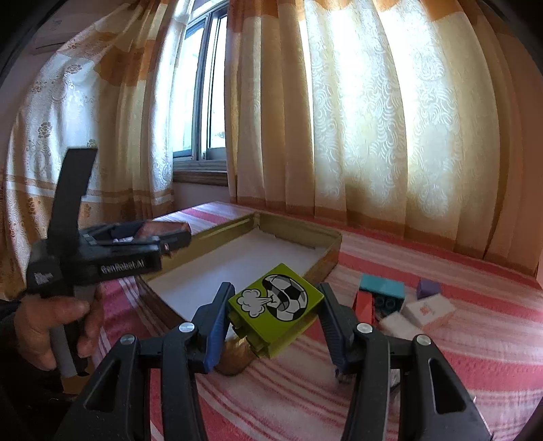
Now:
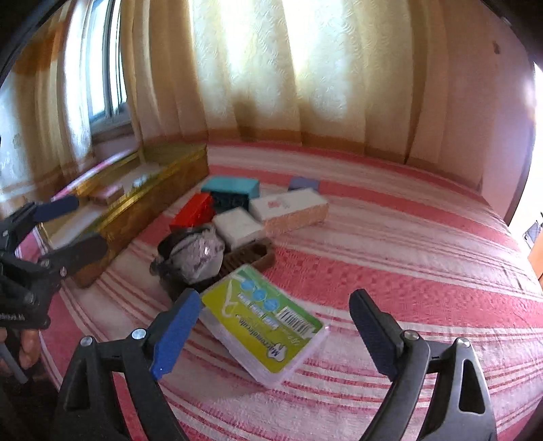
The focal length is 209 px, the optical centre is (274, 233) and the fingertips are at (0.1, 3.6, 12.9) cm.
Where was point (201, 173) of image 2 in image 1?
[334, 261]
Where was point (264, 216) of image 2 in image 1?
[422, 323]
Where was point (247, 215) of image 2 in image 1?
[406, 320]
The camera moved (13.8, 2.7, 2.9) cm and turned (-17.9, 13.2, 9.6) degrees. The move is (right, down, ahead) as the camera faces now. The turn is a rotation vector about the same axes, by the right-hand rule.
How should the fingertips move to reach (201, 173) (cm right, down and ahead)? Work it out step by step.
Same point in image 1: (334, 261)
Lens distortion: too large to triangulate
Depth ≈ 31.6 cm
Right of the camera ≈ -11.9 cm
Down from the camera ≈ -9.8 cm
From the fingertips = (right, down, depth) - fingertips = (-11.9, -9.8, 31.6) - (0.1, 3.6, 12.9) = (-12.0, -13.4, 18.7) cm
Between the fingers? no
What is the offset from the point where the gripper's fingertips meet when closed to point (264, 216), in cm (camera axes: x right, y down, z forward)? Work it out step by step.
Same point in image 1: (422, 323)
Lens distortion: too large to triangulate
Depth ≈ 19.6 cm
Right of the camera = (x - centre x) · depth / focal length = (264 - 274) · 19.6 / 209 = -0.9 cm
Down from the camera = (y - centre y) · depth / focal length = (216 - 233) · 19.6 / 209 = -1.6 cm
From the fingertips = (right, down, depth) - fingertips = (-0.9, -1.6, 19.6) - (0.1, 3.6, 12.9) = (-1.0, -5.2, 6.7) cm
Between the fingers? no
